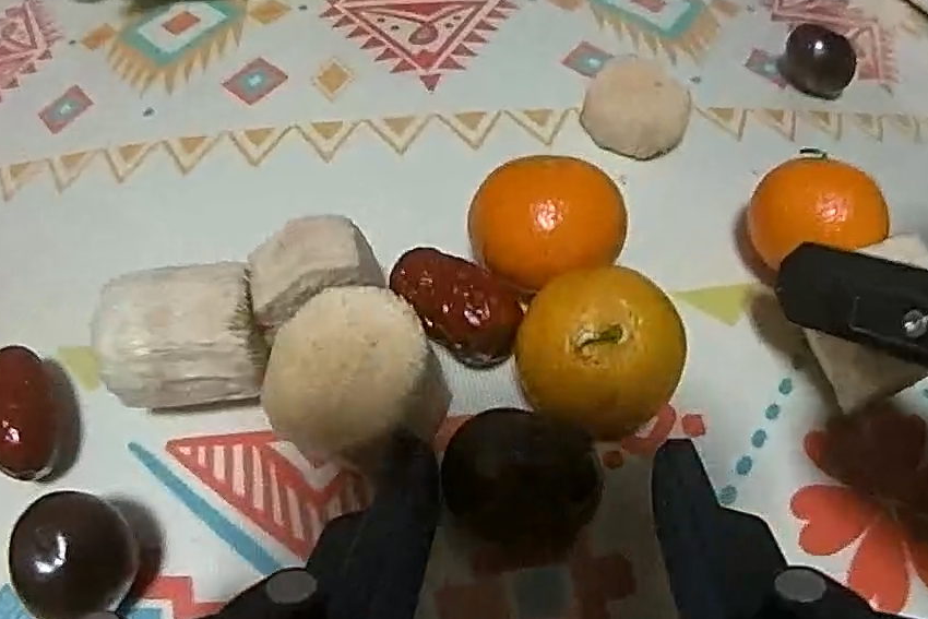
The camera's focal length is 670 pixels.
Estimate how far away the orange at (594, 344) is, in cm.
12.9
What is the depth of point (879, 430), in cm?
15.0
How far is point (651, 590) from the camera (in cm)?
12.1
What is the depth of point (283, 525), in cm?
11.9
